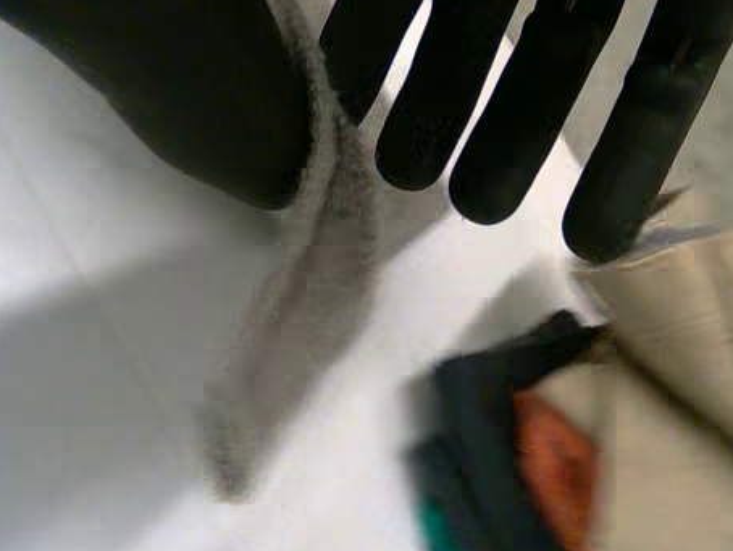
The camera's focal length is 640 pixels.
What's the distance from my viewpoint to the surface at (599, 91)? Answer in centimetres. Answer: 63.9 cm.
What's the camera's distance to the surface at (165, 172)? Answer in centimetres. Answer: 31.4 cm.
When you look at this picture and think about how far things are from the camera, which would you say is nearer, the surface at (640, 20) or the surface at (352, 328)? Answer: The surface at (352, 328).
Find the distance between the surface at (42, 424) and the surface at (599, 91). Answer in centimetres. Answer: 59.0 cm.
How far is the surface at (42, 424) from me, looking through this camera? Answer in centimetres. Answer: 24.2 cm.
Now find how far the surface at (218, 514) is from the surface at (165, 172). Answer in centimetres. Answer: 15.9 cm.
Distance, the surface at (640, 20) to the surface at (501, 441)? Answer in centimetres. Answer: 48.3 cm.
